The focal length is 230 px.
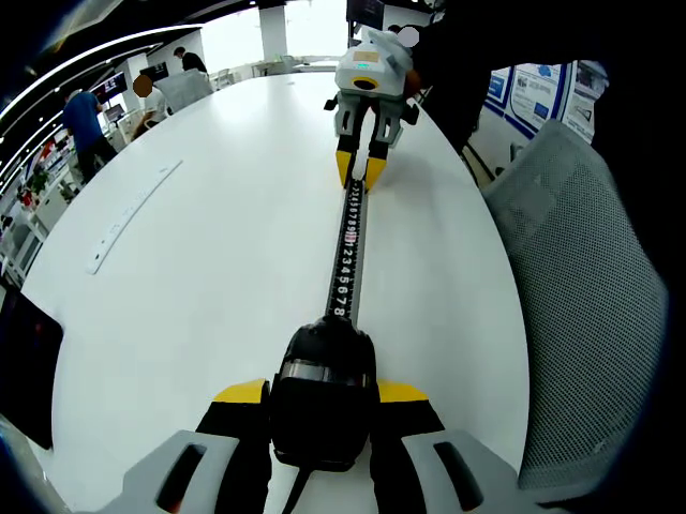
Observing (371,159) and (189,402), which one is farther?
(371,159)

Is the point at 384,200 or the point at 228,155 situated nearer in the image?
the point at 384,200

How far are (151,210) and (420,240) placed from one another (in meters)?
0.410

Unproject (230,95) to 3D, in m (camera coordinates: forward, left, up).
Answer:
(0.791, 0.496, 0.867)

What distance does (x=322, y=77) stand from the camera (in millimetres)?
951

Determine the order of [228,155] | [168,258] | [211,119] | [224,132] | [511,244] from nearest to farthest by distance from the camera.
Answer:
[168,258], [511,244], [228,155], [224,132], [211,119]

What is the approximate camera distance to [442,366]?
0.162 metres

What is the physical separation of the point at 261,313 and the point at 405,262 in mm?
147

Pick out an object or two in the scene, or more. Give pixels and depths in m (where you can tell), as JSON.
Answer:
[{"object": "grey mesh chair", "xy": [579, 277]}, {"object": "case", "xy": [322, 394], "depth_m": 0.077}]

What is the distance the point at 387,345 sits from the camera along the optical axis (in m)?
0.175

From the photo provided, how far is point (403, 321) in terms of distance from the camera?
0.186 m

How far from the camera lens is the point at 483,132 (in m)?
1.541

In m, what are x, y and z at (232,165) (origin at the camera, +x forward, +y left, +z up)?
(0.338, 0.173, 0.184)

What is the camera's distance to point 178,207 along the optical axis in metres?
0.280

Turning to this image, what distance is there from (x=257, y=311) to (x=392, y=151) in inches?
13.80

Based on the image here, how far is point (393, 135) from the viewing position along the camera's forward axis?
23.2 cm

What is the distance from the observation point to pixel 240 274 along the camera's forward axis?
0.213 metres

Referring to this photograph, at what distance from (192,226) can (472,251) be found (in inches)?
13.86
